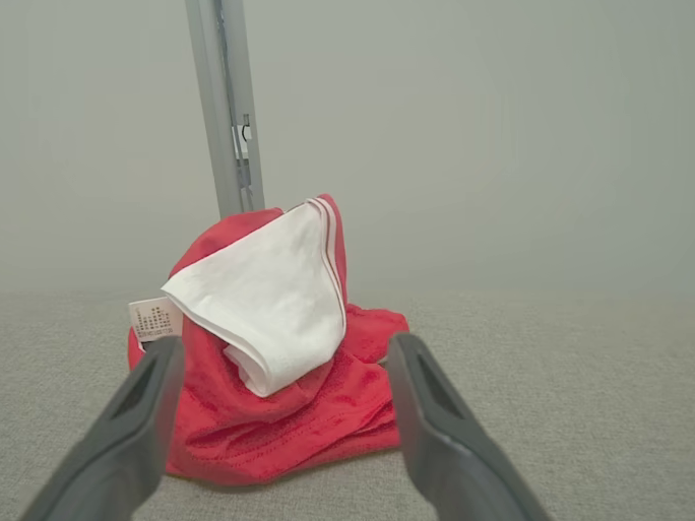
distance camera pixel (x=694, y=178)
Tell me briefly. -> The distance from the camera to pixel (x=694, y=178) is 68.4 centimeters.
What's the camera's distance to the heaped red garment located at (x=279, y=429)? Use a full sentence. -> The heaped red garment located at (x=279, y=429) sits 24.2 centimeters from the camera.
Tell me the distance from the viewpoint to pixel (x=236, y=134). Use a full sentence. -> Seen from the camera, pixel (x=236, y=134) lies at a depth of 74.2 centimeters.
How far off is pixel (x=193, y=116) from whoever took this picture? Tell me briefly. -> The z-distance from the camera to pixel (x=193, y=116) is 72.6 centimeters.
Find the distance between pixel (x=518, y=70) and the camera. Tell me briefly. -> In camera coordinates, pixel (x=518, y=70) has a depth of 66.6 centimeters.
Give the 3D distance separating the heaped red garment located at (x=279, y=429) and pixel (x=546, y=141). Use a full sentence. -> Pixel (x=546, y=141) lies at a distance from the heaped red garment located at (x=279, y=429) of about 58.0 centimeters.
